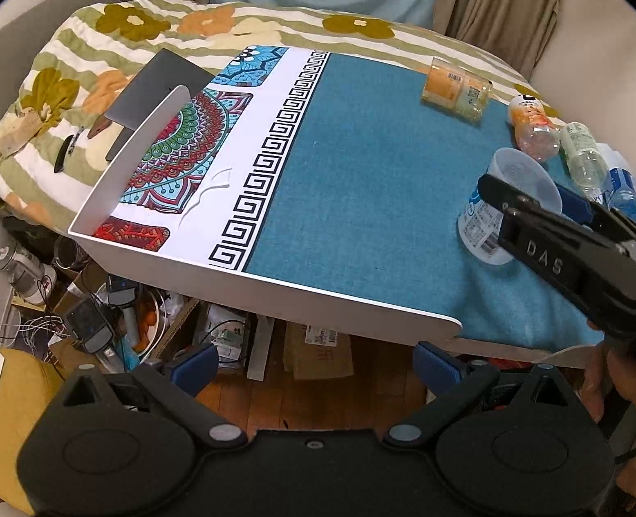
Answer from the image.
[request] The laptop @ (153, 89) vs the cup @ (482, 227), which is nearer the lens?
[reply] The cup sits closer.
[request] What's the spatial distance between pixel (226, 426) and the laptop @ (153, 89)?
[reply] About 26.4 inches, straight-line.
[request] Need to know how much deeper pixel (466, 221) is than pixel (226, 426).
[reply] by 6.2 inches
